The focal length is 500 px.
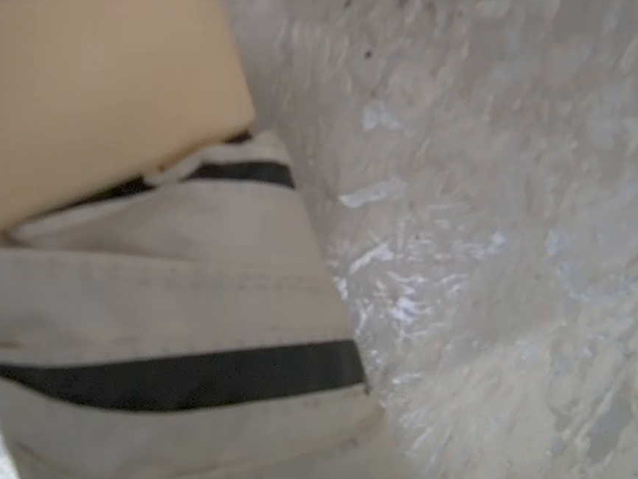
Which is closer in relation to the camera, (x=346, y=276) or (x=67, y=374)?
(x=67, y=374)

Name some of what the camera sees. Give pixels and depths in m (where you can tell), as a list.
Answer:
- smooth plastic handle (44, 93)
- cream umbrella (190, 330): 0.064 m

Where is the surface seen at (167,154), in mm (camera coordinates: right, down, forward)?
(-21, -11, 66)

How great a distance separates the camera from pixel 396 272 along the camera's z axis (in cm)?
11.9

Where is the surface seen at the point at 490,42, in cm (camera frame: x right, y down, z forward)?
(3.3, -3.6, 11.3)

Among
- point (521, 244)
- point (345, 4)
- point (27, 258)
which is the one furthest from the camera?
point (521, 244)

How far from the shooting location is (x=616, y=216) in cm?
13.3

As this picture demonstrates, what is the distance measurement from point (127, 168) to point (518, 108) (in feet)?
0.288

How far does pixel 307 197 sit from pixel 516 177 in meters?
0.048

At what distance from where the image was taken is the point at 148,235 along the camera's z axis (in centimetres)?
6.3

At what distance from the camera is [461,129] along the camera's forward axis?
115mm

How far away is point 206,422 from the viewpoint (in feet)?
0.211

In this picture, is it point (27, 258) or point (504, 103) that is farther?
point (504, 103)

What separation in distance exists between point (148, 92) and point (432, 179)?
0.069 meters

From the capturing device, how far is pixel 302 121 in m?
0.104

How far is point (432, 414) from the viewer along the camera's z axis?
132mm

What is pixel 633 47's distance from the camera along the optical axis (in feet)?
0.404
